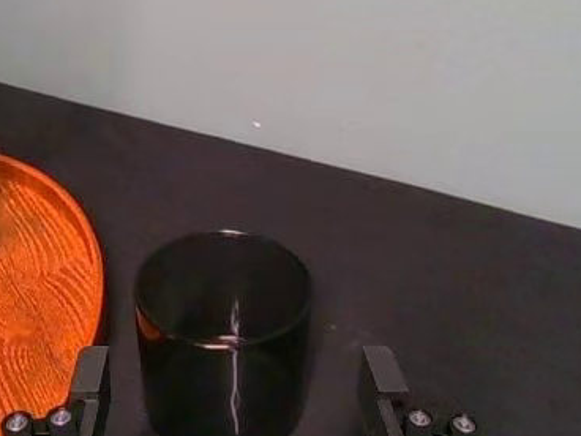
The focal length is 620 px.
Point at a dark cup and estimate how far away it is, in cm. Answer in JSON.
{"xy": [221, 296], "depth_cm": 25.5}
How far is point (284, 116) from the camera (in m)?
0.424
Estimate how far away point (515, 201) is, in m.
0.367
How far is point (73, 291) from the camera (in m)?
0.299
